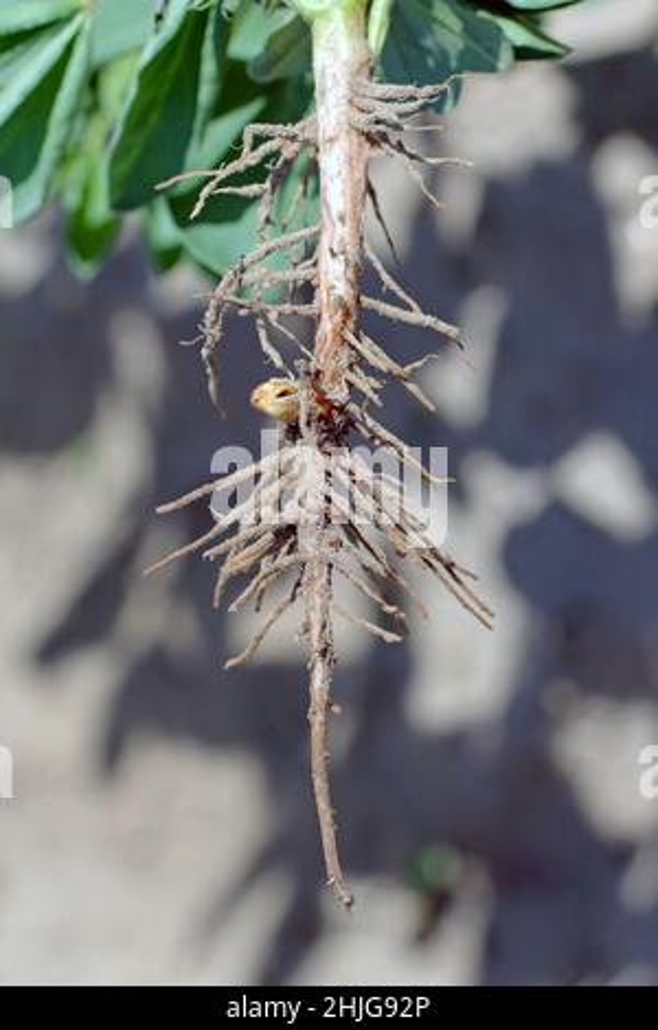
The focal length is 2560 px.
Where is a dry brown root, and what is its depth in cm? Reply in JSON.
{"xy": [334, 399], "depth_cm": 41.3}
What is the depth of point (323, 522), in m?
0.412
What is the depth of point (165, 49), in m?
0.428
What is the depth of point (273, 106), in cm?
45.5
